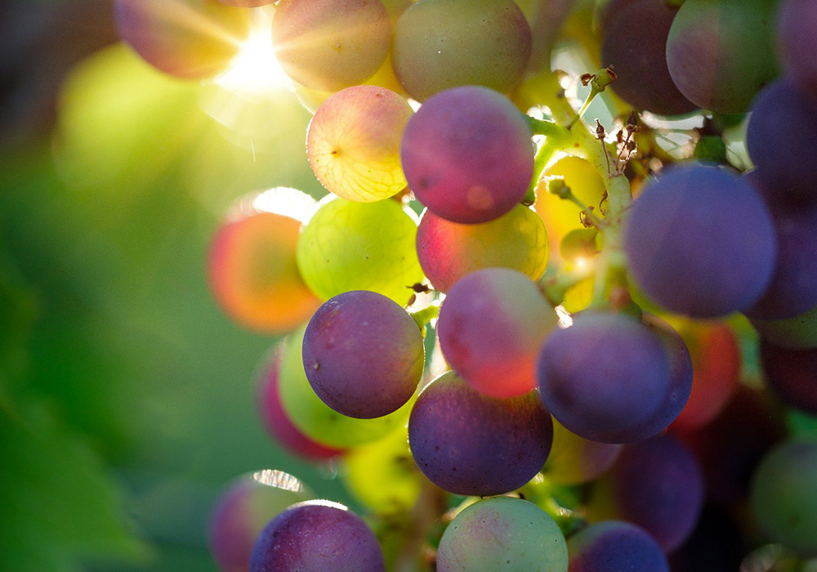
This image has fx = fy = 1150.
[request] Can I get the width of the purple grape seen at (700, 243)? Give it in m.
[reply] 0.013 meters
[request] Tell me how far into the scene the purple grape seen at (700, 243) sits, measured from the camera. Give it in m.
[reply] 0.093 meters
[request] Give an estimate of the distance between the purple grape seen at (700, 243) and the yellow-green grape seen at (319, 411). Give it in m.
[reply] 0.056 meters
